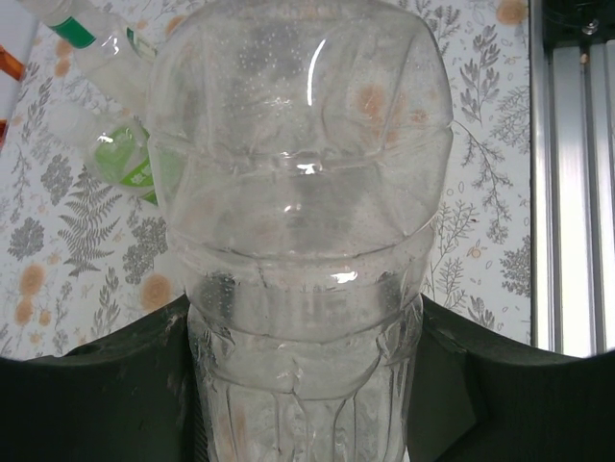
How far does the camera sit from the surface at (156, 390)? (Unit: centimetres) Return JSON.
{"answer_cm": 7.7}

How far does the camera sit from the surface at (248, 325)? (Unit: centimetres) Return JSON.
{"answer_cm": 9.8}

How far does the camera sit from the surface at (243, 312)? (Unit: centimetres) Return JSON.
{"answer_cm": 9.9}

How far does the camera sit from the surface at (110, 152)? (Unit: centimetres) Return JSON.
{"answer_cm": 33.5}

